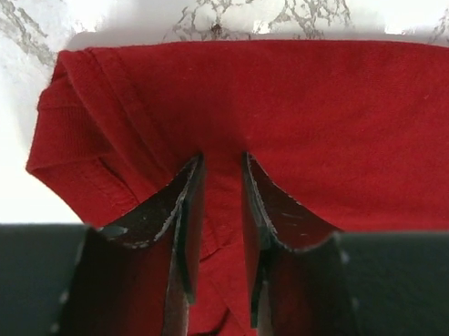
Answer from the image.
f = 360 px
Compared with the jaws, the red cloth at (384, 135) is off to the right.
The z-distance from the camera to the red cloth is 153 mm.
